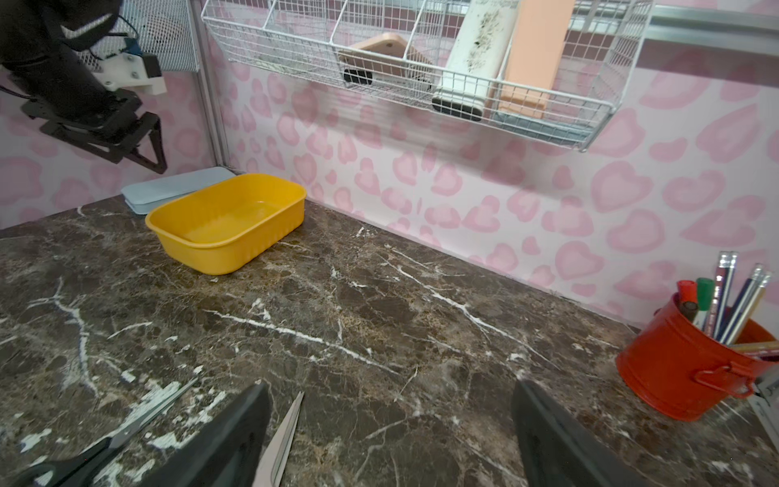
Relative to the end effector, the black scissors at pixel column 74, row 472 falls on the left.
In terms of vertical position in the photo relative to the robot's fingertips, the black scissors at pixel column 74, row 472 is further down.
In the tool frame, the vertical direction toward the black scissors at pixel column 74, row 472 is down.
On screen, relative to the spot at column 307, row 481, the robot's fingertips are higher.
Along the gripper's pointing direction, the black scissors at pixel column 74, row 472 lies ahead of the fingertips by 5.9 cm.
